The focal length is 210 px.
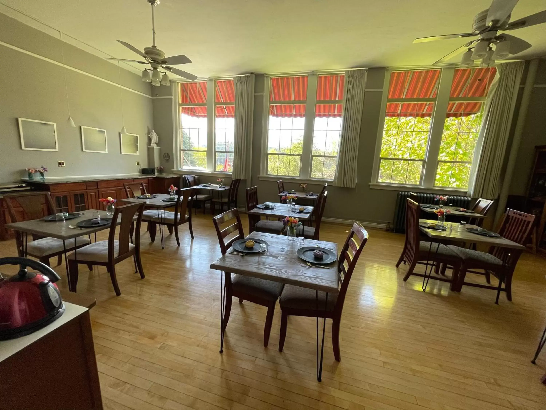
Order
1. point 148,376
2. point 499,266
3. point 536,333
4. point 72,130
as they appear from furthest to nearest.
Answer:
point 72,130 > point 499,266 > point 536,333 > point 148,376

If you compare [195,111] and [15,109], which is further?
[195,111]

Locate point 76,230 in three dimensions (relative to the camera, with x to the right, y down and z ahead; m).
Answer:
(-1.86, 0.24, 2.02)

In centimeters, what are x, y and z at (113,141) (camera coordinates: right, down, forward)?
(-403, -161, 539)

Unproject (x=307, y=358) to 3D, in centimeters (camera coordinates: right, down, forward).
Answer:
(27, 118, 164)

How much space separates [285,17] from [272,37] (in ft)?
1.94

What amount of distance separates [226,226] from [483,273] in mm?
4207

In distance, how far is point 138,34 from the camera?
12.5 feet

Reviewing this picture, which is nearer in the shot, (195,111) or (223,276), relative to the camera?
(223,276)

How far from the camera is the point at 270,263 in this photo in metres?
1.53

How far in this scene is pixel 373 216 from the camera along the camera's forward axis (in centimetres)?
525

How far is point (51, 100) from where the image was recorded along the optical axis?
13.4ft

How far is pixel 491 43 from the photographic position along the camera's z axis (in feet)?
7.89

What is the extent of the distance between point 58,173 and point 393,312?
247 inches

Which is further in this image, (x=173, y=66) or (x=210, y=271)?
(x=173, y=66)

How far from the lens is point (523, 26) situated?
6.77ft

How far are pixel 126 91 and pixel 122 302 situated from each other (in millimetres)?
5713

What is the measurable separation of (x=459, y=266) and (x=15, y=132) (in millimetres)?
7066

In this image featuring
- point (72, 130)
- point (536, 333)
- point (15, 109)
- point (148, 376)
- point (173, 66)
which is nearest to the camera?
point (148, 376)

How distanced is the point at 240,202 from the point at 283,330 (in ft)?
15.6

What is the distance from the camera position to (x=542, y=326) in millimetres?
2080

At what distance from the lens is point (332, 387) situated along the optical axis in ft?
4.71

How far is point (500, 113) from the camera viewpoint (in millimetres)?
4266
